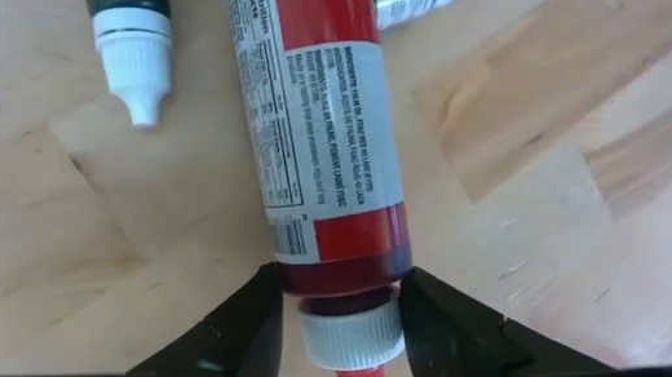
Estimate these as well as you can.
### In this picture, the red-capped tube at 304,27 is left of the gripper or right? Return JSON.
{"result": "left"}

